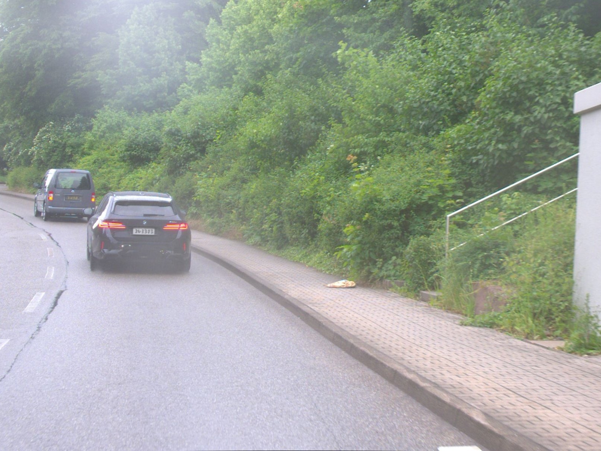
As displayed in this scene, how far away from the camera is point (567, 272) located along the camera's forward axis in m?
14.5

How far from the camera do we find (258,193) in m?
34.6

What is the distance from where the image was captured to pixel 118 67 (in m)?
67.3

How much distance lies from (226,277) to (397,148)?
466 centimetres

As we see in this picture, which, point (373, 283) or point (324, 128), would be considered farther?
point (324, 128)

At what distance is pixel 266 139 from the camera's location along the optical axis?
107ft

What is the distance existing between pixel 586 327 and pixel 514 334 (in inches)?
30.0

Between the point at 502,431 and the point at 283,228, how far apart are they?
22170 mm

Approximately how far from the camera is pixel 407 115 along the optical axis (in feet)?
88.2

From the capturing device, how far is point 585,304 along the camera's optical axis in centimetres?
1379

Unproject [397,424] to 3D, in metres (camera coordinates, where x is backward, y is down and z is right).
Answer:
(-8.77, 1.35, 0.66)

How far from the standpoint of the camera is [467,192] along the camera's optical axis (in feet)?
66.7

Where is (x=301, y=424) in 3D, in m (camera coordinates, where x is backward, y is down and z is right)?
(-8.75, 1.34, 0.00)

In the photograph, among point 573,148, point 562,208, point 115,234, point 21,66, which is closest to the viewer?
point 562,208

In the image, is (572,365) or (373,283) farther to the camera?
(373,283)

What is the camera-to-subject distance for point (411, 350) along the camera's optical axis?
39.1 ft

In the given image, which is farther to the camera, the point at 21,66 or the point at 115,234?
the point at 21,66

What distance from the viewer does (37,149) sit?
76153mm

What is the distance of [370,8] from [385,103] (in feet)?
45.1

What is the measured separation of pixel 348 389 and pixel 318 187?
16129 millimetres

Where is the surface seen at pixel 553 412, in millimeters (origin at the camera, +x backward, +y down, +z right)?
(-8534, 1229, 1672)

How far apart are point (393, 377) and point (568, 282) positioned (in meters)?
3.93

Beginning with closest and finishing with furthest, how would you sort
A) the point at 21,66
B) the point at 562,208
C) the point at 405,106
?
the point at 562,208, the point at 405,106, the point at 21,66
